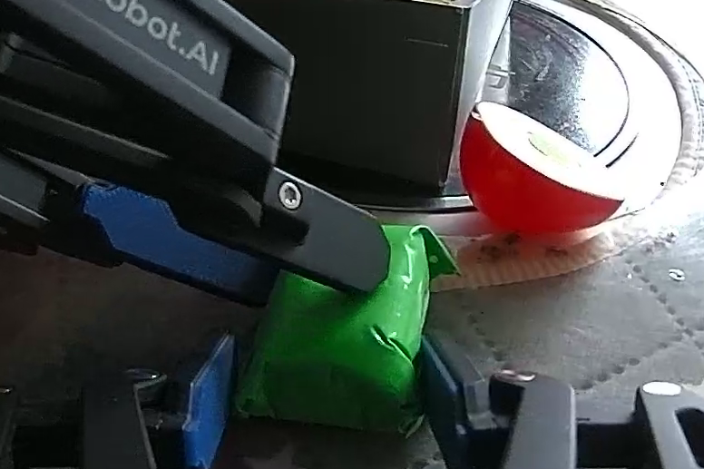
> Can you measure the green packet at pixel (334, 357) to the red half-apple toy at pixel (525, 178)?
Around 10.0 centimeters
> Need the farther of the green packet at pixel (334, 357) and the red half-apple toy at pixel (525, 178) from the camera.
The red half-apple toy
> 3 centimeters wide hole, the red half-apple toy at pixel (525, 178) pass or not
No
